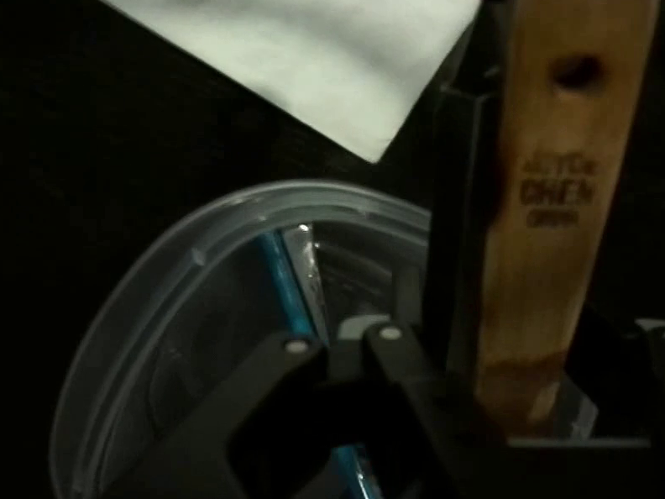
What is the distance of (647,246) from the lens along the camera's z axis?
288 millimetres

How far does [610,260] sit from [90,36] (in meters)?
0.243

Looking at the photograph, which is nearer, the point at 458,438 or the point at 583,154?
the point at 458,438

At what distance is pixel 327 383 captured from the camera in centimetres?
11.6

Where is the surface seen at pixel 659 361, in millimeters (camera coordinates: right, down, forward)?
(60, 21, 110)

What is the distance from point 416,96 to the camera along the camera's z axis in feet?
0.819

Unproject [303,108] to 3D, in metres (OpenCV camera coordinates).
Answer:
(-0.011, -0.056, 0.245)

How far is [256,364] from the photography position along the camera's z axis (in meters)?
0.116

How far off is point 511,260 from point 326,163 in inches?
5.37

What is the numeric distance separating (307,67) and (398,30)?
39mm

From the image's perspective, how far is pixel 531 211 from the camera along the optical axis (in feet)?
0.412

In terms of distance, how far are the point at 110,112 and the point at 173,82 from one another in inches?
1.04

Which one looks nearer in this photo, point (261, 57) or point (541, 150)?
point (541, 150)

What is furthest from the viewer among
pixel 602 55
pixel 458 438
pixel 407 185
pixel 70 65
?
pixel 407 185

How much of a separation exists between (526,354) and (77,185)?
0.184m

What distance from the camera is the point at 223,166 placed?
25.0 cm

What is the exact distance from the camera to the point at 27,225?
0.249 meters

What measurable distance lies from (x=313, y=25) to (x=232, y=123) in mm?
49

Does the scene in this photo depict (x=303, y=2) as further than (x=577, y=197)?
Yes

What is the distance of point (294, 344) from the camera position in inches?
4.74

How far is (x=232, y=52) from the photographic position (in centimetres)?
23.6

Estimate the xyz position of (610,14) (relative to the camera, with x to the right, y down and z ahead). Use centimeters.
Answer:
(4.9, -4.1, 10.5)

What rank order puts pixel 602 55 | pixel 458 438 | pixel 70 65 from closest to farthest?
pixel 458 438
pixel 602 55
pixel 70 65
